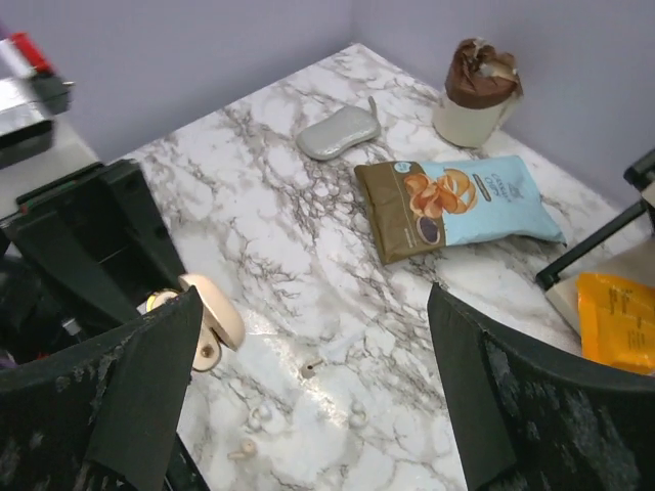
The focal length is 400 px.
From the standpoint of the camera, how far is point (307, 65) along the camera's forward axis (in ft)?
2.933

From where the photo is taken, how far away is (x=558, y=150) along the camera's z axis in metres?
0.684

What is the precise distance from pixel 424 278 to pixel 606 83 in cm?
38.6

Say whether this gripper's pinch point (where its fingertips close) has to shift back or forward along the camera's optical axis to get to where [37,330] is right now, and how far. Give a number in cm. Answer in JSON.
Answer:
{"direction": "forward", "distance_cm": 8.3}

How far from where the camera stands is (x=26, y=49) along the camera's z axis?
7.32 inches

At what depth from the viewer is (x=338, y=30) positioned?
2.929 ft

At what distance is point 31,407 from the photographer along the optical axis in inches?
2.56

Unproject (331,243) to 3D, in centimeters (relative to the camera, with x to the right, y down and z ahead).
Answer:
(0.1, -0.6, 60.4)

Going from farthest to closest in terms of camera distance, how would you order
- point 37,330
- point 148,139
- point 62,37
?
point 148,139 → point 62,37 → point 37,330

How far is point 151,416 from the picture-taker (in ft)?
0.354

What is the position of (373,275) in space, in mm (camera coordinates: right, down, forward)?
(61, 40, 573)

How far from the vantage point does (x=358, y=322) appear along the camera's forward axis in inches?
21.04

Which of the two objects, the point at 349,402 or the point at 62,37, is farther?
the point at 62,37

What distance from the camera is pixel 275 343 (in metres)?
0.519

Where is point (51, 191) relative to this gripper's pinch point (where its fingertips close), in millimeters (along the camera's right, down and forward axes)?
(-145, -50, 67)

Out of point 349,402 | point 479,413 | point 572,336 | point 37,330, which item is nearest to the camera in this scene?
point 479,413

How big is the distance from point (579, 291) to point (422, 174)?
0.888 feet

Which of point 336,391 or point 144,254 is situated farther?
point 336,391

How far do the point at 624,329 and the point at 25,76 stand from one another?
0.563 meters

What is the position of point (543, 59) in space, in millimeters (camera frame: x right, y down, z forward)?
(335, -294, 623)

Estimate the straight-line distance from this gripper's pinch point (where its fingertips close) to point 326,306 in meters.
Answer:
0.402

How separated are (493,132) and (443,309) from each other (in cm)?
65.3

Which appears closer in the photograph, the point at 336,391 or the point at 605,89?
the point at 336,391

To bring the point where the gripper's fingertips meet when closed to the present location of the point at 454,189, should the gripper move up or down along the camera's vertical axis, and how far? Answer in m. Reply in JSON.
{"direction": "up", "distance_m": 0.106}

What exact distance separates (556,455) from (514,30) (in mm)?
730

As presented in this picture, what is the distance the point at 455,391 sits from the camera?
12.0 centimetres

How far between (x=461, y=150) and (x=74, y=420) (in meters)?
0.726
